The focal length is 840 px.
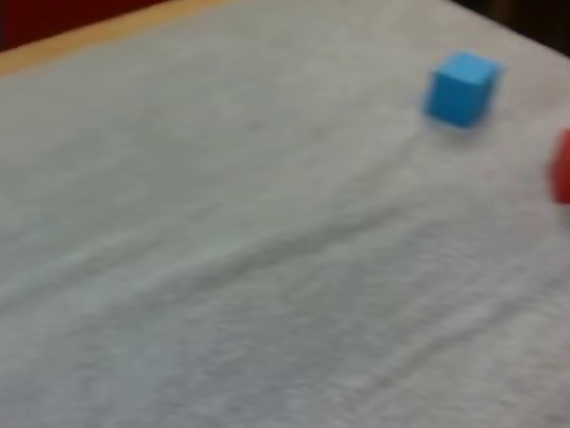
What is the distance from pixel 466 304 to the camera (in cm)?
50.4

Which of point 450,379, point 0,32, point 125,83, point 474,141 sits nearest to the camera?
point 450,379

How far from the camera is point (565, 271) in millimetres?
529

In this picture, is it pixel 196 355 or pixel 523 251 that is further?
pixel 523 251

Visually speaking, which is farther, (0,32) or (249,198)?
(0,32)

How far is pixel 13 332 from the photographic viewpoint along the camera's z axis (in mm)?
470

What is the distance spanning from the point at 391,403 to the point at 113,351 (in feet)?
0.511

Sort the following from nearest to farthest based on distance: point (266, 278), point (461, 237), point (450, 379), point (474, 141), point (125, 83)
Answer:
point (450, 379) < point (266, 278) < point (461, 237) < point (474, 141) < point (125, 83)

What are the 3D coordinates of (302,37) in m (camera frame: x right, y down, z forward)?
(0.015, -0.152, 0.739)

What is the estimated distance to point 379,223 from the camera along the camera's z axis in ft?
1.825

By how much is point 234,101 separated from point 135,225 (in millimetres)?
160

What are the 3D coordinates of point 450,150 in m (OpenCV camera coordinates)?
(0.120, -0.046, 0.620)

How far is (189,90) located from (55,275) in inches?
8.75

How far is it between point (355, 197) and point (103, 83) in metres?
0.233

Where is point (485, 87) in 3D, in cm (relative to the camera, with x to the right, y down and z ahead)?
(14.9, -9.4, 64.3)

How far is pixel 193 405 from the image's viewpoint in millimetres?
436

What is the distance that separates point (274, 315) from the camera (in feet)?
1.605

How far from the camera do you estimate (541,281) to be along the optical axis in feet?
1.711

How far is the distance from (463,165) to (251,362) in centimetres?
23.7

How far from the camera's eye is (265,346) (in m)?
0.471

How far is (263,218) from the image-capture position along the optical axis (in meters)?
0.555

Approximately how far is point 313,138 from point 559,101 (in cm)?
20.3
